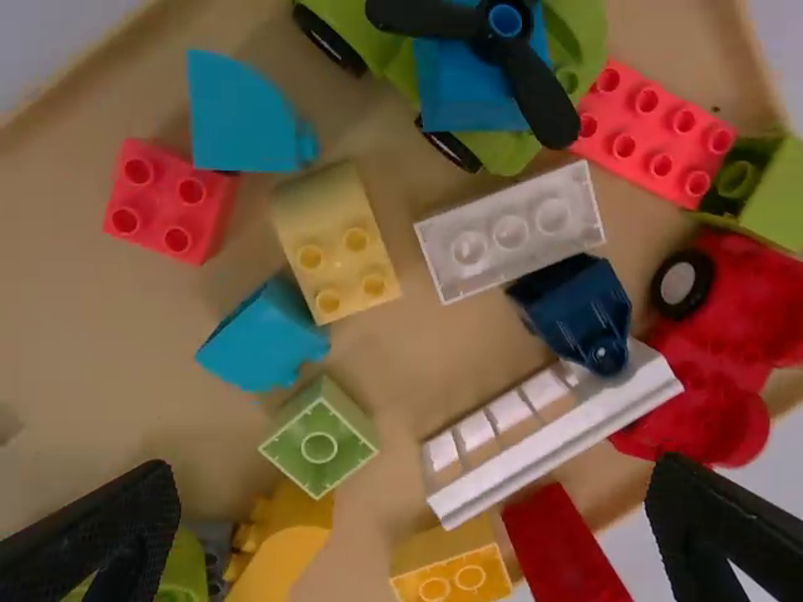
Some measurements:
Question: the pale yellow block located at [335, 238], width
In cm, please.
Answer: Approx. 3.3 centimetres

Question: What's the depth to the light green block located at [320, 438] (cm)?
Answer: Approx. 18.9 centimetres

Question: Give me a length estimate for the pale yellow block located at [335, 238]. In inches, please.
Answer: Approx. 2.1 inches

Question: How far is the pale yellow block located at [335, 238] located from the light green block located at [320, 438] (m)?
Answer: Approx. 0.078 metres

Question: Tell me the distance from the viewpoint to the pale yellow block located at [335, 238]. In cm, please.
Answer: Approx. 16.8 centimetres

